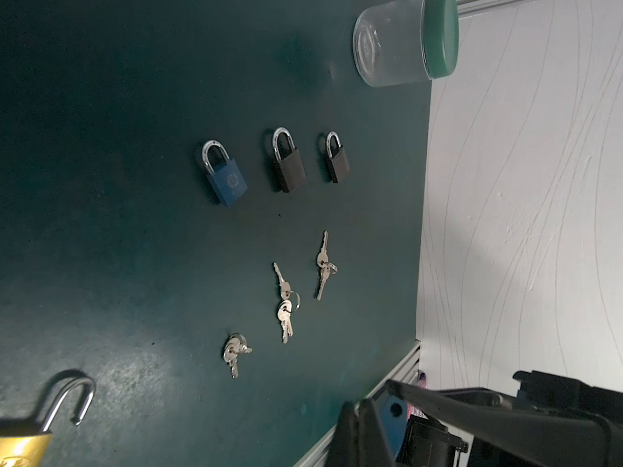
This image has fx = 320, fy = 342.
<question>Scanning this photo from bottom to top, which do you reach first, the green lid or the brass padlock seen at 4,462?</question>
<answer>the brass padlock</answer>
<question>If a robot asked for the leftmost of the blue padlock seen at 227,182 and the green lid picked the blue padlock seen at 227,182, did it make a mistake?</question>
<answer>no</answer>
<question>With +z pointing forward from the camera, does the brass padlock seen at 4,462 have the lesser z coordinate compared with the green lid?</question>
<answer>yes</answer>
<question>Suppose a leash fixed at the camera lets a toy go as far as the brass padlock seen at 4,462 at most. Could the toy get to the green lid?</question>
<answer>no</answer>
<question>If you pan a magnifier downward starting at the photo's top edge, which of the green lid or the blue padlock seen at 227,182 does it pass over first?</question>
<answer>the green lid</answer>
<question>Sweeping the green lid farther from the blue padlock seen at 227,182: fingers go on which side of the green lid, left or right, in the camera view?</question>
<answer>left</answer>
